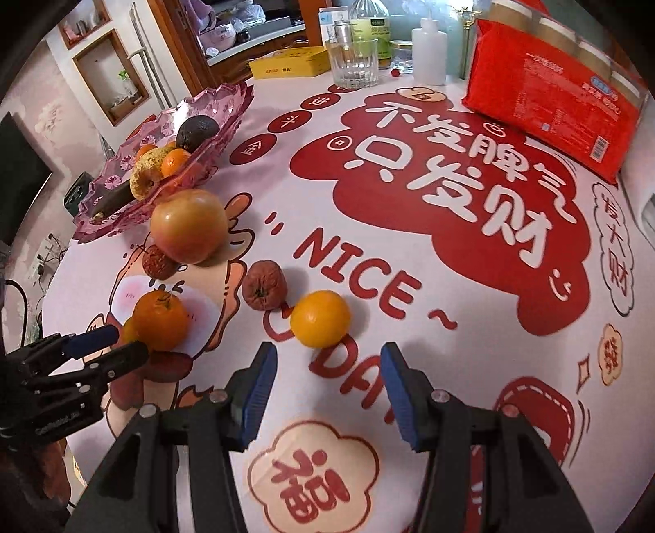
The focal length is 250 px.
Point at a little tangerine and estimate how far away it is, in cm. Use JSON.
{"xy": [319, 321], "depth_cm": 13.3}
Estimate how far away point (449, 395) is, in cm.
7.6
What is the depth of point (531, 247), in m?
0.157
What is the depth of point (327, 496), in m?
0.110
